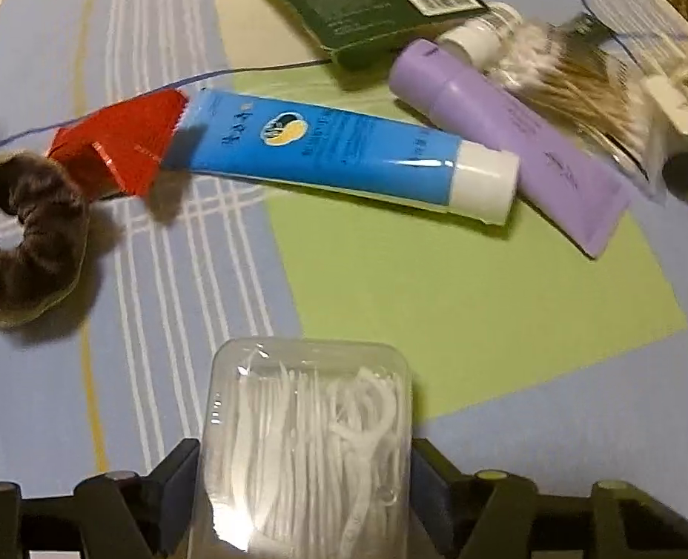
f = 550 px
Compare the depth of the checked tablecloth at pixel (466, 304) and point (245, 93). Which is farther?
point (245, 93)
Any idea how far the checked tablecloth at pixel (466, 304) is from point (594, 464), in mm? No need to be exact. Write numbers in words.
seventy-one millimetres
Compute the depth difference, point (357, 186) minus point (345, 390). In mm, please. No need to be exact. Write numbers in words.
sixty-one millimetres
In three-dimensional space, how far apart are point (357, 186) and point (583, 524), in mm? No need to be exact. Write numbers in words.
one hundred forty-one millimetres
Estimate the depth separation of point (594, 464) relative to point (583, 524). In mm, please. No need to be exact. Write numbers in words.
seventy-nine millimetres
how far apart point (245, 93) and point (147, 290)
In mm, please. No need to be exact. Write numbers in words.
one hundred one millimetres
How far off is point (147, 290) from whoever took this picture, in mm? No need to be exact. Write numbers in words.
one hundred eighty-four millimetres
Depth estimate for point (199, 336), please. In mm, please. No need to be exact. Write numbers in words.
one hundred seventy-six millimetres
